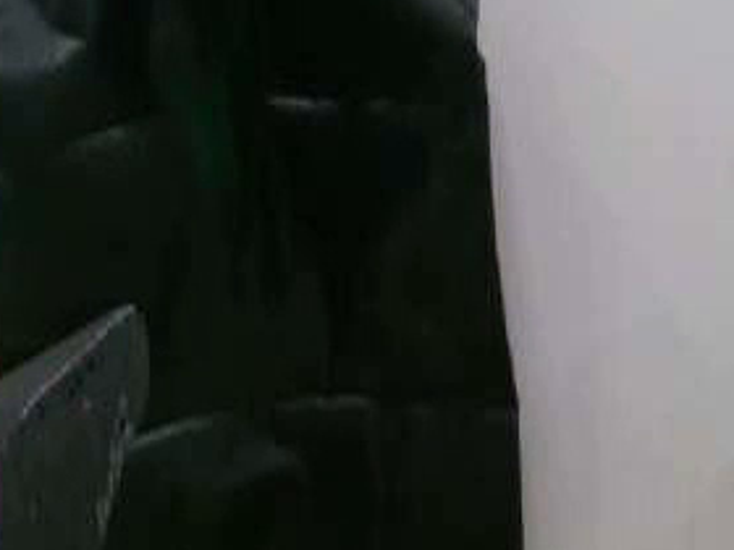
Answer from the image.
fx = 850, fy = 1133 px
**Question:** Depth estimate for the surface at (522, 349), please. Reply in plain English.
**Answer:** The depth at the surface at (522, 349) is 52.1 cm.

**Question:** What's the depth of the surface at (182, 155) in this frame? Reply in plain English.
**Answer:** The distance from the camera to the surface at (182, 155) is 46.7 cm.

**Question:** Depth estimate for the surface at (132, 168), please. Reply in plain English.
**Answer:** The distance from the camera to the surface at (132, 168) is 46.7 cm.

